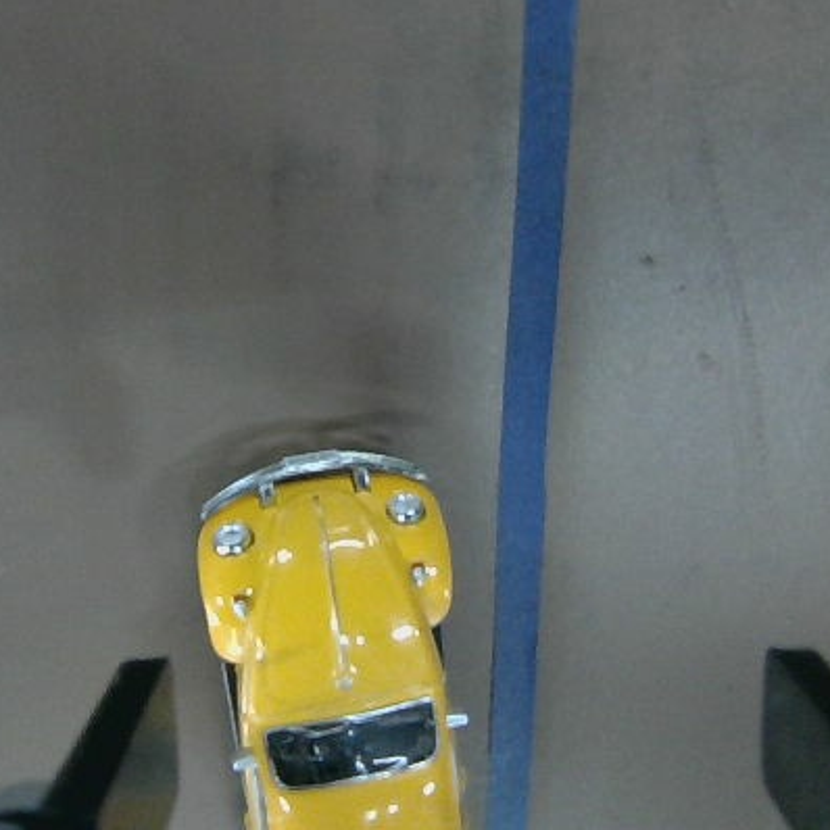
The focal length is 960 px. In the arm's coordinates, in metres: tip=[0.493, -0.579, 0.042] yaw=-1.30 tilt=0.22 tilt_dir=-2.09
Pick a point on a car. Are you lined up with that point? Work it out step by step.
Car: at (324, 549)
Spot straight below the gripper: (437, 616)
Offset right in the image ≈ -0.020 m
Offset up in the image ≈ 0.014 m
Image right, in the arm's axes = (cos(yaw), sin(yaw)) = (cos(-1.30), sin(-1.30)) = (0.267, -0.964)
Image up, in the arm's axes = (-sin(yaw), cos(yaw)) = (0.964, 0.267)
Move = offset right × image right + offset up × image up = -0.020 × (0.267, -0.964) + 0.014 × (0.964, 0.267) = (0.008, 0.023) m
New position = tip + move = (0.493, -0.579) + (0.008, 0.023) = (0.501, -0.556) m
Distance to move = √(0.008² + 0.023²) = 0.024 m
Lined up (within 0.02 m)? 0.024 ≥ 0.02, so no
